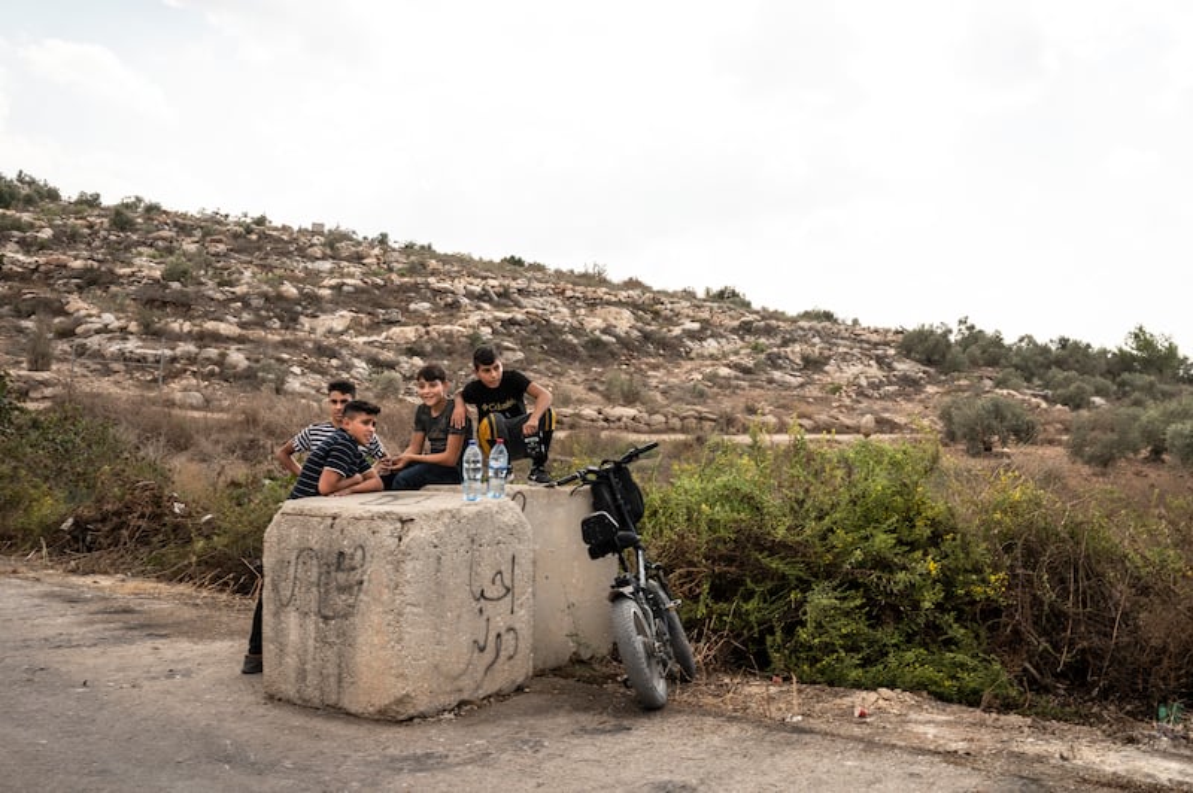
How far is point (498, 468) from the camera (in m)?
5.94
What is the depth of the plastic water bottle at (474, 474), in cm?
572.3
